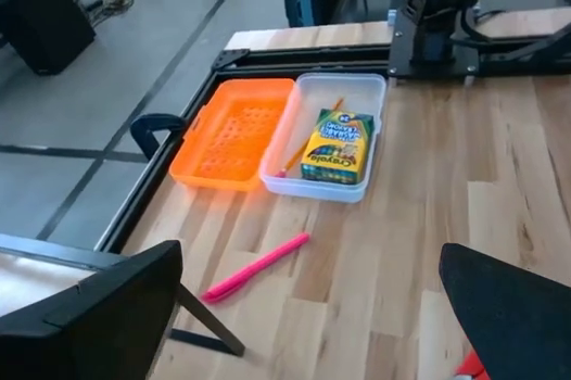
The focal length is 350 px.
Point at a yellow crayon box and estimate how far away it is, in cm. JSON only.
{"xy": [333, 159], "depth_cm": 43.5}
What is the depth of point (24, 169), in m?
2.237
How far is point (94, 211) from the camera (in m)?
1.841
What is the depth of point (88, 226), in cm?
177.9
